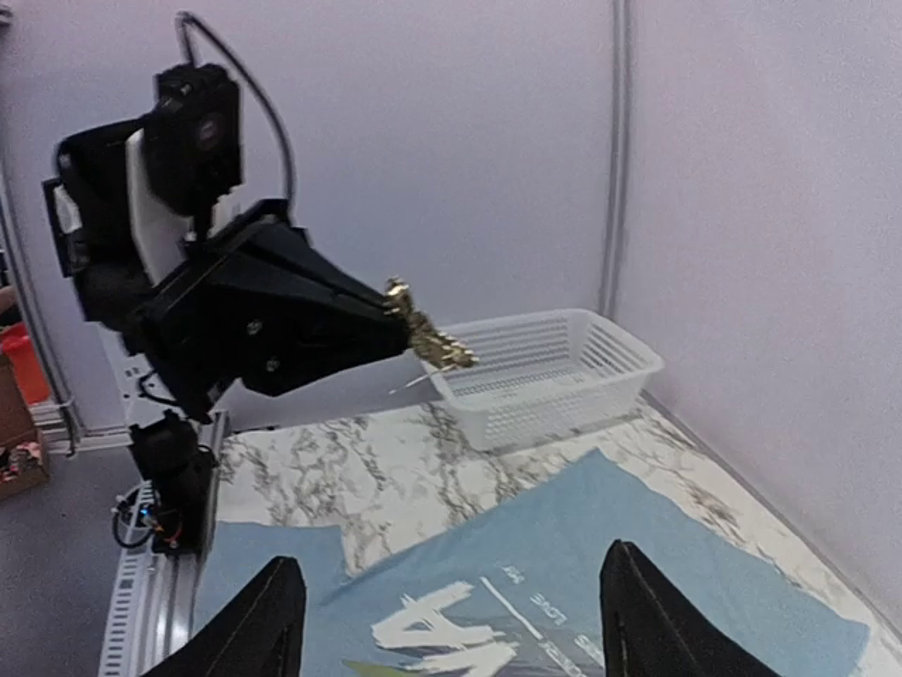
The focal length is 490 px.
I'm trying to aim at the fabric at (493, 598) — tell me the sideways and up/down shift. Answer in a sentence.
Lining the jaws up with the fabric at (493, 598) requires a translation of 6 centimeters to the right and 37 centimeters down.
Along the gripper's pointing direction, would the fabric at (493, 598) lie beyond a 37 centimeters advance? (yes/no)
no
